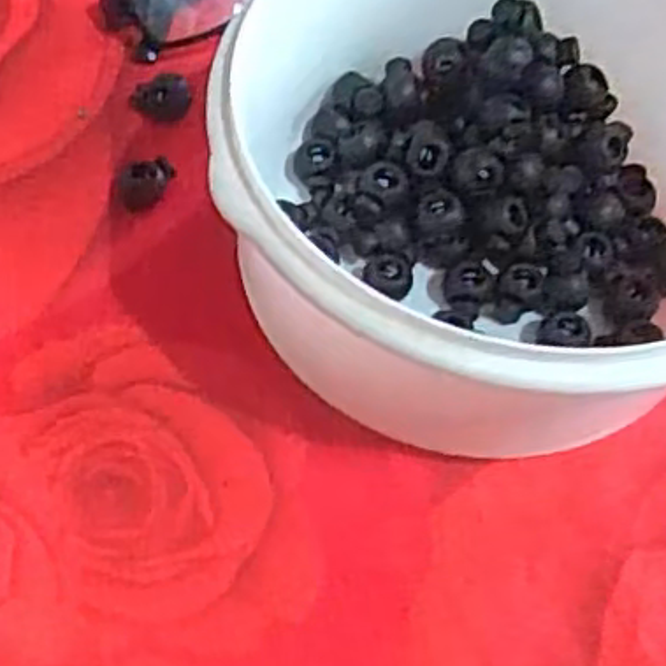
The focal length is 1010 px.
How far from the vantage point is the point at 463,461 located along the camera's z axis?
0.304 metres

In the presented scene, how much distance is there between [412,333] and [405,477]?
0.073 m

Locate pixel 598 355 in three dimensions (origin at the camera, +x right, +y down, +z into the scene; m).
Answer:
(0.059, 0.006, 0.240)

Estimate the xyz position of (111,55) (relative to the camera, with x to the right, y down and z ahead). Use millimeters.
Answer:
(-81, -100, 373)

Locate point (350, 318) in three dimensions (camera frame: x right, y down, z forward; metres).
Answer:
(0.004, -0.003, 0.245)

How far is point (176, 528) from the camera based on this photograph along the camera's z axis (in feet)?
0.935

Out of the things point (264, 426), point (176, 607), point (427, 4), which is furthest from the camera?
point (427, 4)

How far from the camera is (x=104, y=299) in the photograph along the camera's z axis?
322mm

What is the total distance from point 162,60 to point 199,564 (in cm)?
18.7

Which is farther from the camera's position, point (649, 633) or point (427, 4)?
point (427, 4)

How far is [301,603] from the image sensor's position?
27.8 cm

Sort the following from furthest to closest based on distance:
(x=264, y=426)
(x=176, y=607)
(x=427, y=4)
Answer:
(x=427, y=4)
(x=264, y=426)
(x=176, y=607)

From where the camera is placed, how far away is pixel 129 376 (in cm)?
30.8

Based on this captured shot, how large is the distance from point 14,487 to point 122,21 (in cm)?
18.6

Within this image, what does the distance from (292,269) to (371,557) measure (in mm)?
91

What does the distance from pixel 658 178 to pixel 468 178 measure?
68 millimetres

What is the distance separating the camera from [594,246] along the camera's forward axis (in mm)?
338

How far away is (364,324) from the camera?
0.244 m

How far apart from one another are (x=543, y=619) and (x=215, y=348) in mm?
125

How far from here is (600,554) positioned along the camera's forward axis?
0.971ft

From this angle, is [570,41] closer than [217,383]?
No

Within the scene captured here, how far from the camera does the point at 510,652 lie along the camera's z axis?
10.97 inches
